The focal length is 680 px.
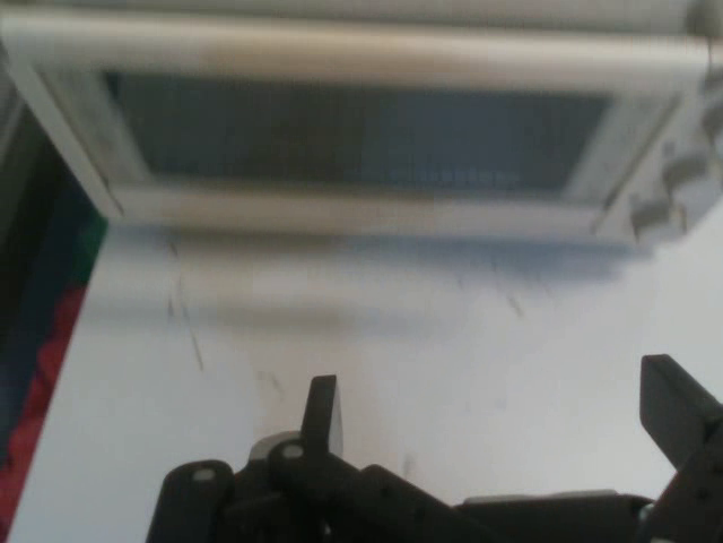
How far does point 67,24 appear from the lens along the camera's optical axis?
32.4 cm

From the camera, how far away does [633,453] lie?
0.532m

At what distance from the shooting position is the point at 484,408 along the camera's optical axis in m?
0.546

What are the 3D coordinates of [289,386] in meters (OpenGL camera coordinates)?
(-0.058, -0.093, -0.551)

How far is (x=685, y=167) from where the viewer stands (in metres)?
0.457

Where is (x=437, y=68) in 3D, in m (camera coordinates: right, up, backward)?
(0.037, 0.100, -0.339)

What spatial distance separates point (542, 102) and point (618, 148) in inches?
3.01

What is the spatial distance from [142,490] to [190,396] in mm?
76

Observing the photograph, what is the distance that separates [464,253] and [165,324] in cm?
26.5

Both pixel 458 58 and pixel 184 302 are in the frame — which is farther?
pixel 184 302

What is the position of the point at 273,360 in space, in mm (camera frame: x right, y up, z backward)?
(-72, -74, -561)

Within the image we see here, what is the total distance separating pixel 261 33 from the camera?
1.080 ft

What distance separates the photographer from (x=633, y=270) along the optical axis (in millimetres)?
603

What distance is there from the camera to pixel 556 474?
522mm

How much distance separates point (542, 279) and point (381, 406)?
0.182m

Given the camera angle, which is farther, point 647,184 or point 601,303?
point 601,303

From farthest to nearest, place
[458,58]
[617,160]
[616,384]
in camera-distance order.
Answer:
[616,384] → [617,160] → [458,58]

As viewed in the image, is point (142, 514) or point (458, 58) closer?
point (458, 58)

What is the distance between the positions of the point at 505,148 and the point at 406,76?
12.9 centimetres

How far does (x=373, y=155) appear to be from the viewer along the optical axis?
1.536ft

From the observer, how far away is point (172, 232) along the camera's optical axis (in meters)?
0.612

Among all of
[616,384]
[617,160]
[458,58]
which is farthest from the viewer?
[616,384]

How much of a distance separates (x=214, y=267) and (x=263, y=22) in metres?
0.299
